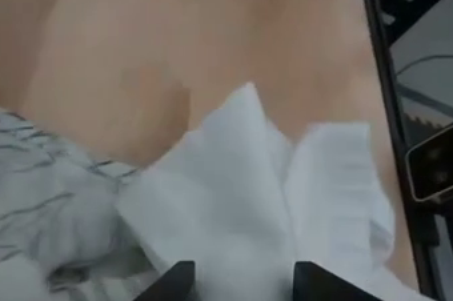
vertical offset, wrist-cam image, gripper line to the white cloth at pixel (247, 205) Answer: 13 mm up in the wrist view.
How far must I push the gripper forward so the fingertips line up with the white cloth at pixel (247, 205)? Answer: Still 20 mm.
